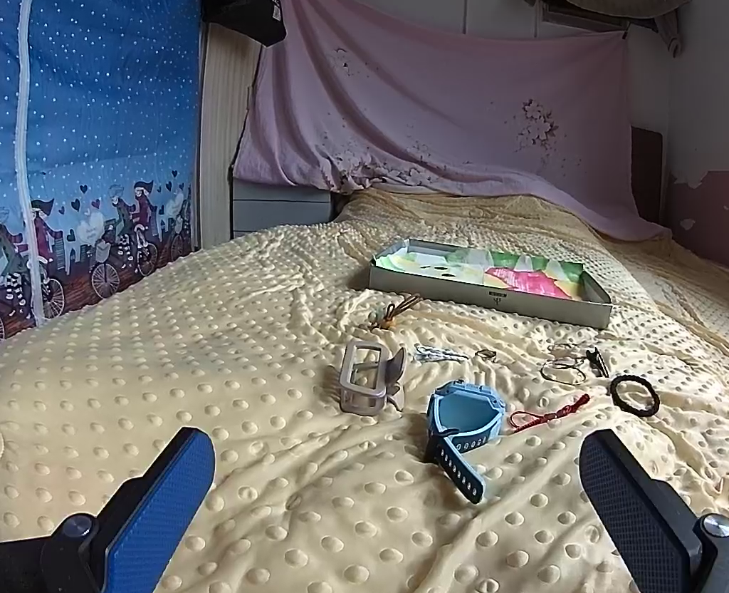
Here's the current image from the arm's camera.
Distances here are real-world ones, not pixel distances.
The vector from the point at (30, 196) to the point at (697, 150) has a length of 2.274 metres.
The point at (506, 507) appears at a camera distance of 0.217 metres.
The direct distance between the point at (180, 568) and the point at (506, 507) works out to 0.180 metres.
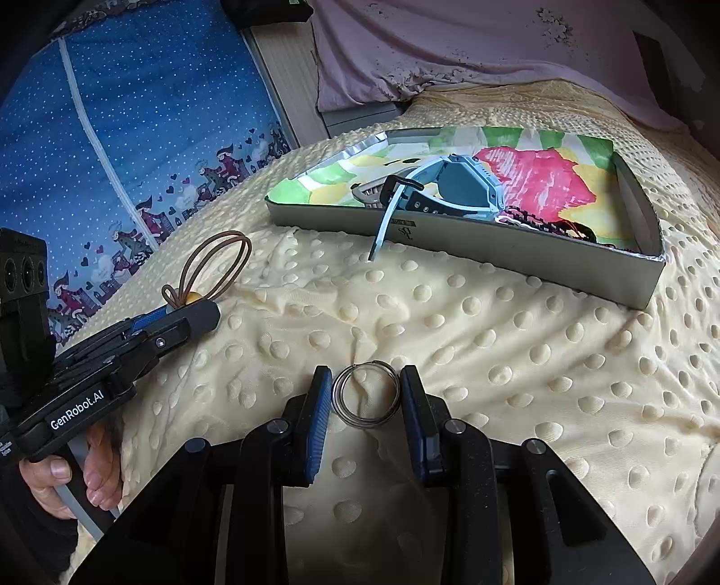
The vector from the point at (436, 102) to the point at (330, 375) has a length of 1.133 metres.
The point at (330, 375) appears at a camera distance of 0.115 metres.
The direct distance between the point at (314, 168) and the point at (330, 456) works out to 0.327 metres.
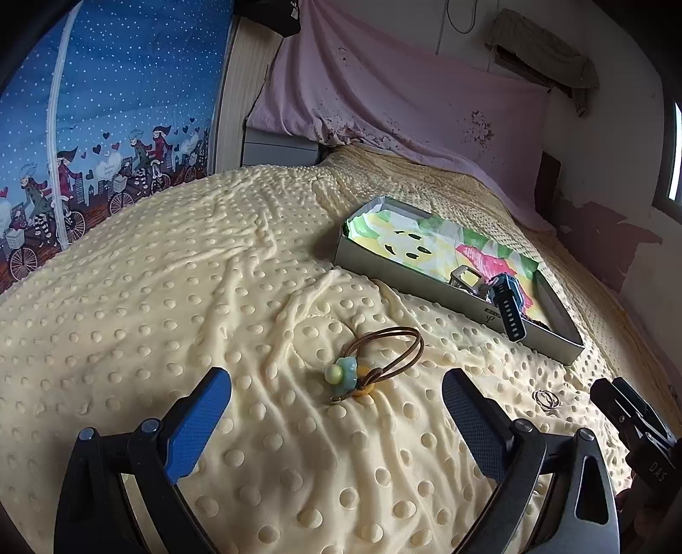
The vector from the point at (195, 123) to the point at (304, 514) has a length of 1.098 metres.
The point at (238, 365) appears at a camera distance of 0.151 metres.
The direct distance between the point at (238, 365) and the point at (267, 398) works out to 0.030 metres.
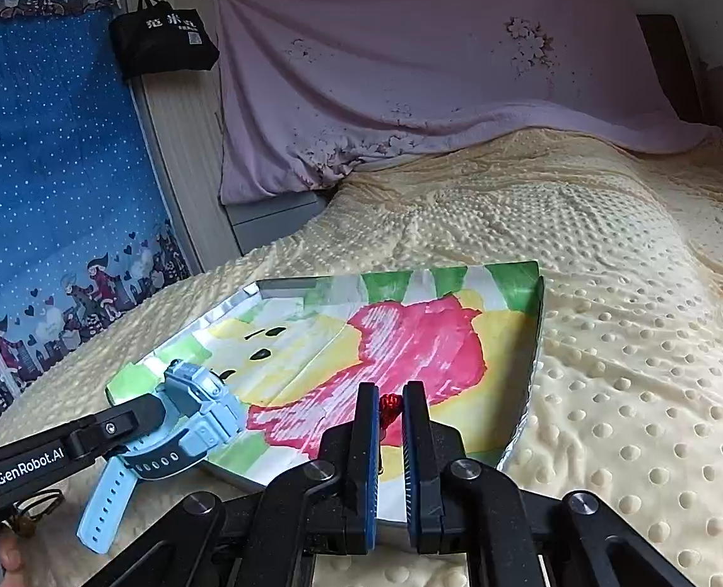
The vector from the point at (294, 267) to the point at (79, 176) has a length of 0.826 metres.
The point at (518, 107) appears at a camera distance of 0.960 metres.
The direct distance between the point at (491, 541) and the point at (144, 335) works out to 0.548 metres.
